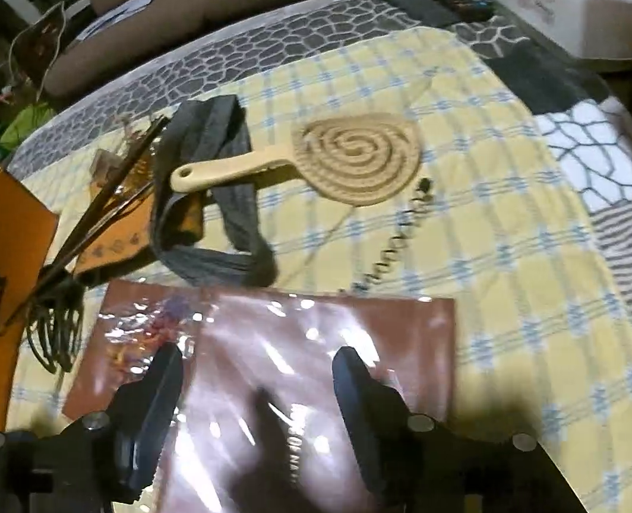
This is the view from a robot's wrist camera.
yellow checked tablecloth visible? Return a boolean.
Answer: True
Please determine whether point (x=446, y=351) is closer to the camera than point (x=261, y=75). Return a boolean.
Answer: True
